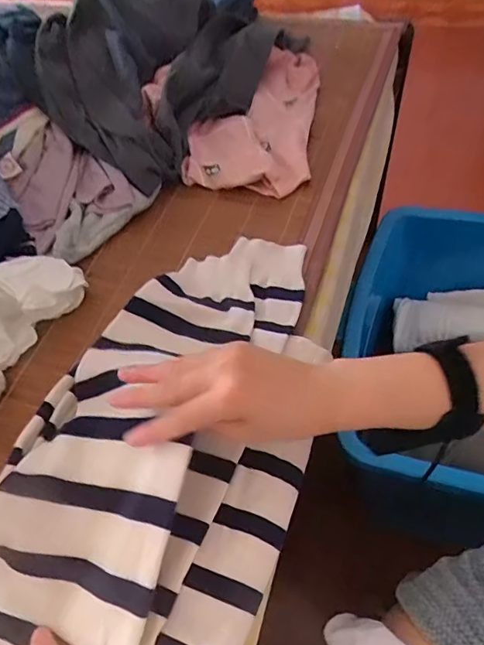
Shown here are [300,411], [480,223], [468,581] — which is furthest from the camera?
[480,223]

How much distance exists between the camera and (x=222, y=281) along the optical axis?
508 millimetres

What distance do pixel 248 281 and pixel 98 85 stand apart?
0.324m

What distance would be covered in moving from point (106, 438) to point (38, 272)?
0.214 meters

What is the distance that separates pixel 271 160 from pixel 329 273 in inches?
7.06

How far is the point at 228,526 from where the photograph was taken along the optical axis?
35.5cm

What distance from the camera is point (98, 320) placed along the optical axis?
0.521 m

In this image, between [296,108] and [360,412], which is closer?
[360,412]

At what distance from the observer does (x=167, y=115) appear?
612 mm

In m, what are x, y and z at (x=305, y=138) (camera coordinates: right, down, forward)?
(0.080, -0.230, 0.648)

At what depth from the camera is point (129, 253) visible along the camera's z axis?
0.583m

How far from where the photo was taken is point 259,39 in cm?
69.7

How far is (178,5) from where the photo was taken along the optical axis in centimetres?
74.6

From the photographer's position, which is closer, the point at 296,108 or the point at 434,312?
the point at 296,108

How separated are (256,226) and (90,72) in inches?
11.57

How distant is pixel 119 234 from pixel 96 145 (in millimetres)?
105

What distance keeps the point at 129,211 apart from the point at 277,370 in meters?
0.350

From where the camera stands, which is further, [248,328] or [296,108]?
[296,108]

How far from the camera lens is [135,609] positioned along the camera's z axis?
0.303 meters

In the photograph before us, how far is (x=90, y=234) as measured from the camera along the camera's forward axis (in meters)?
0.582

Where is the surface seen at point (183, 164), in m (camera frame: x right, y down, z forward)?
(-0.073, -0.196, 0.638)

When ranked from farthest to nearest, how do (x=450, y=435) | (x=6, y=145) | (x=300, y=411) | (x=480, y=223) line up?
(x=480, y=223) → (x=6, y=145) → (x=450, y=435) → (x=300, y=411)

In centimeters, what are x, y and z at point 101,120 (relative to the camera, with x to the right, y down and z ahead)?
(-16.6, -23.6, 60.6)
